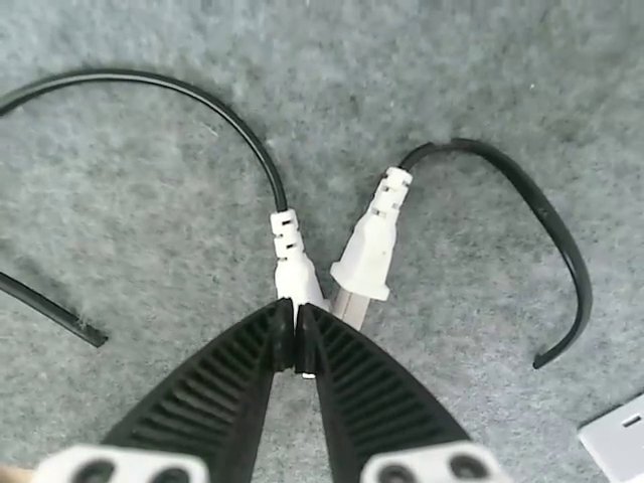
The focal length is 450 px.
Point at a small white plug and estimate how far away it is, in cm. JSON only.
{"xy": [296, 281], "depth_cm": 13.7}
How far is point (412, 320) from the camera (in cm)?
16.3
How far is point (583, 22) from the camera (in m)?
0.131
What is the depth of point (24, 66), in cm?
12.6
